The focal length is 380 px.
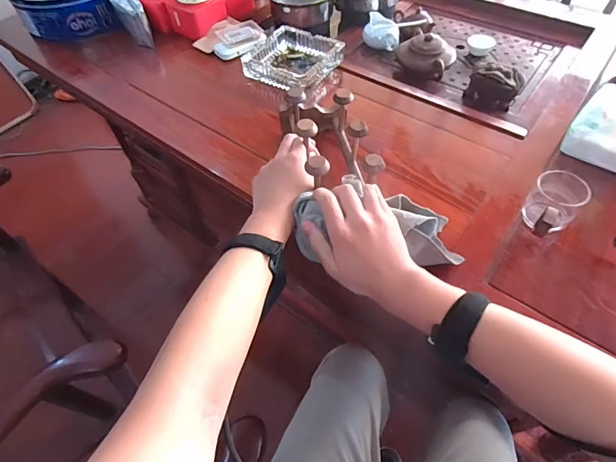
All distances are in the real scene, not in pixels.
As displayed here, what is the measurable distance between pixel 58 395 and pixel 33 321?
0.32m

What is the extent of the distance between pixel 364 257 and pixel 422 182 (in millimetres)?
217

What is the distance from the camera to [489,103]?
0.70 meters

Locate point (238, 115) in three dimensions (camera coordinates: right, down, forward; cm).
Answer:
(-12.1, -20.2, 65.1)

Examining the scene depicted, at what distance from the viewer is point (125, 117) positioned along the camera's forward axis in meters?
0.64

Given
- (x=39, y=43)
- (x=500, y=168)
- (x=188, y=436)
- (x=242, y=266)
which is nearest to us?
(x=188, y=436)

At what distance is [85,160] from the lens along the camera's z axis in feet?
5.92

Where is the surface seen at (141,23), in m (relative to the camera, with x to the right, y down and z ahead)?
(-0.325, -0.407, 0.727)

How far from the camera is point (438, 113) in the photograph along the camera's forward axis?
650mm

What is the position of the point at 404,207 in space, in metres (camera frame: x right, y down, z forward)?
(0.121, -0.031, 0.475)

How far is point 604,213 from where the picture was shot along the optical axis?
20.37 inches

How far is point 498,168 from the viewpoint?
1.887 feet

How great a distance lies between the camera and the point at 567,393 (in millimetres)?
290

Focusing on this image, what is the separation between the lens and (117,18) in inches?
31.09

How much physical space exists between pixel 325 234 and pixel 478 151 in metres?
0.33

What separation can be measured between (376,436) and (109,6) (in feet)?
3.18

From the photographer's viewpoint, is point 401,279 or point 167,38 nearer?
point 401,279

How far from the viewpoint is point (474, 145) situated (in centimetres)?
60.5

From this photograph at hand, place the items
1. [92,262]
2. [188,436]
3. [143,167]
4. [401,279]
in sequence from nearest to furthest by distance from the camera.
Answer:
[188,436], [401,279], [143,167], [92,262]

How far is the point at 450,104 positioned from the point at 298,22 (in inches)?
15.11

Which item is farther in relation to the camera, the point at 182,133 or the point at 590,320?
the point at 182,133

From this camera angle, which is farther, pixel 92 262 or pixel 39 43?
pixel 92 262

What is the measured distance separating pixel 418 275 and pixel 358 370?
1.151ft
